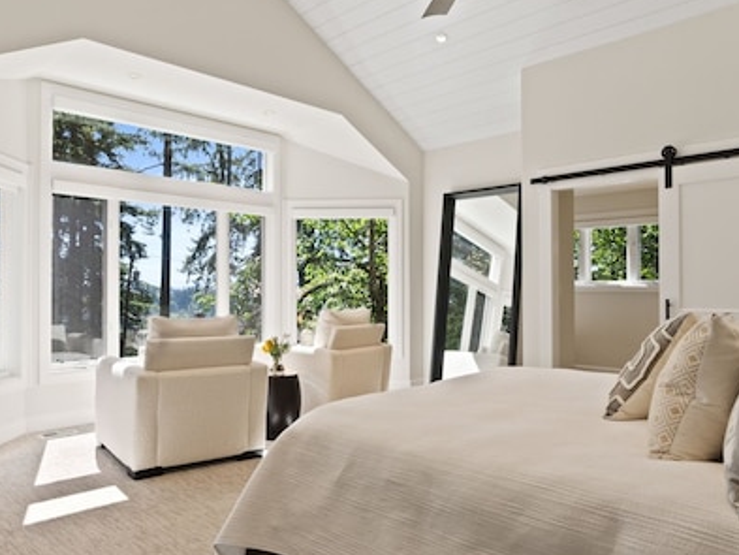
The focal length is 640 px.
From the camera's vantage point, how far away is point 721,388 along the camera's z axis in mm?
1688

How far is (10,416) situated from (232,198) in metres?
2.97

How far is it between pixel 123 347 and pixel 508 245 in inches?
144

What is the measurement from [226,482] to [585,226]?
5.45m

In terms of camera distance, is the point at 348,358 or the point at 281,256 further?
the point at 281,256

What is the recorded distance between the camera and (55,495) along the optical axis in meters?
3.22

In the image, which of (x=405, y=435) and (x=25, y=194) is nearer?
(x=405, y=435)

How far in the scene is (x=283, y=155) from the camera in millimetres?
6831

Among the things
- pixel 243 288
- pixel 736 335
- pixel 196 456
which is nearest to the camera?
pixel 736 335

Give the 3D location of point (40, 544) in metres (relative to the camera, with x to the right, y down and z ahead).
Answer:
(-1.42, 1.15, 2.62)

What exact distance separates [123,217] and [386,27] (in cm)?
280

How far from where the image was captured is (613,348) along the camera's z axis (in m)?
7.33

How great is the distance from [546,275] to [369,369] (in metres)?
1.59

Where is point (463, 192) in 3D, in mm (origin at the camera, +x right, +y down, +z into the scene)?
(913, -838, 6433)

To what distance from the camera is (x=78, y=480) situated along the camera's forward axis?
349 centimetres

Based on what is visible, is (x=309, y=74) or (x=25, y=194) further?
(x=309, y=74)

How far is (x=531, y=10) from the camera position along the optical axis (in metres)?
4.73

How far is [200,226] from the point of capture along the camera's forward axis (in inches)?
244

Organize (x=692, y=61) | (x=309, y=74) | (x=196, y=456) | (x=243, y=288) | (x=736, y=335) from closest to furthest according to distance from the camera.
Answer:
(x=736, y=335) < (x=196, y=456) < (x=692, y=61) < (x=309, y=74) < (x=243, y=288)

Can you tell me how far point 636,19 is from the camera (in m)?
4.55

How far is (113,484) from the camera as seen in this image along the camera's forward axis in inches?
135

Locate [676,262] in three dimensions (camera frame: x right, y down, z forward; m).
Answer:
(2.05, -0.10, 4.50)

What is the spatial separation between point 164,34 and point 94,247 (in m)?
1.94
